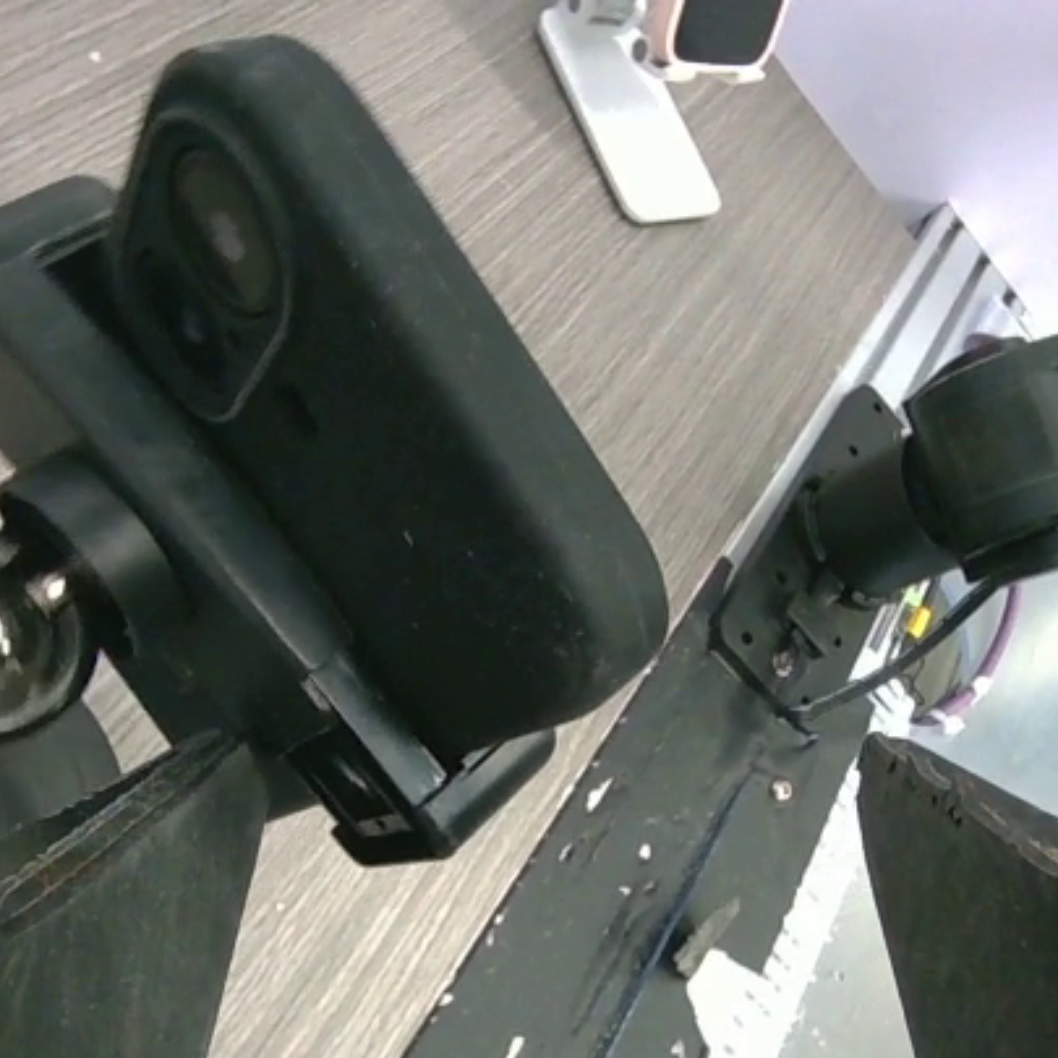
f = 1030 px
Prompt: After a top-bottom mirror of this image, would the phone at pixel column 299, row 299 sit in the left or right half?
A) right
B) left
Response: B

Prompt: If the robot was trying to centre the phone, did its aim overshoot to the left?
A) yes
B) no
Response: B

